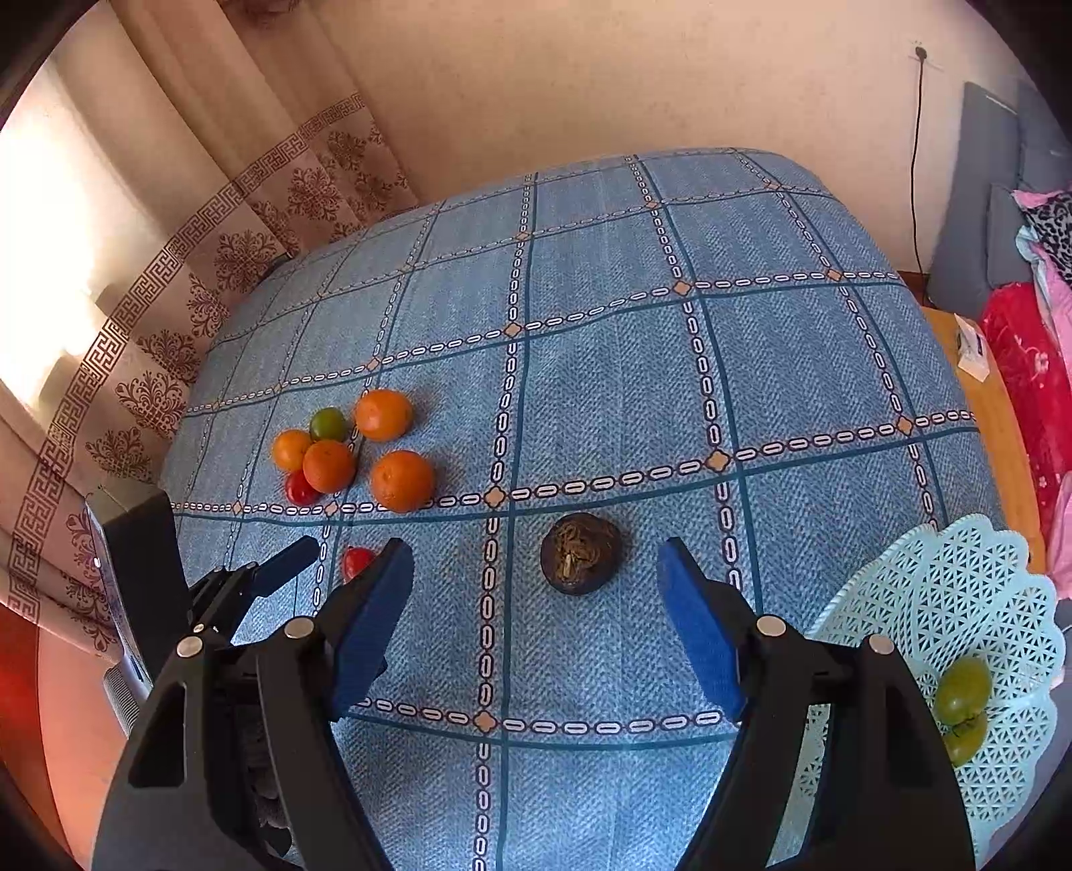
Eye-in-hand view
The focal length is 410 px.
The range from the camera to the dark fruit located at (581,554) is 182 mm.
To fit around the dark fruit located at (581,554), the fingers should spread 39 mm.
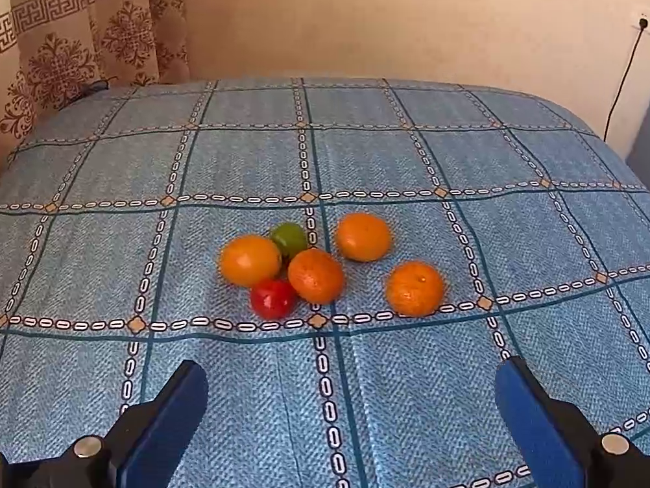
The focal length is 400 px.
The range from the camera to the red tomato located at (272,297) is 253 mm.
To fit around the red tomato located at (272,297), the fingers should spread 31 mm.
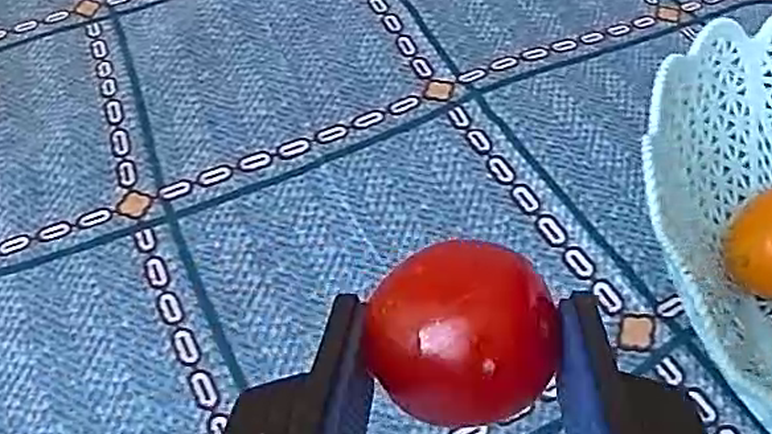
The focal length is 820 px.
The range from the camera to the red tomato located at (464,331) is 107 mm.
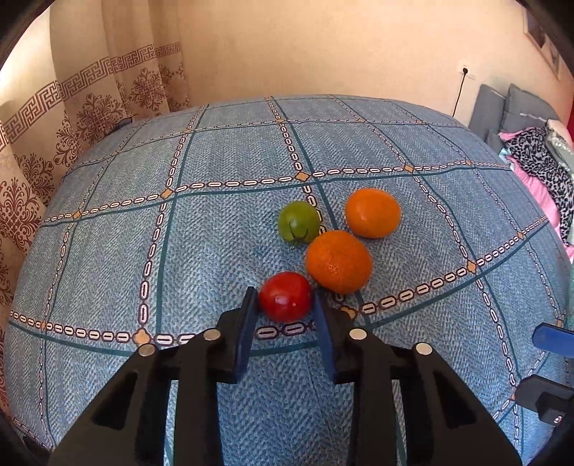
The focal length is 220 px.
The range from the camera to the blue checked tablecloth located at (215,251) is 145 mm.
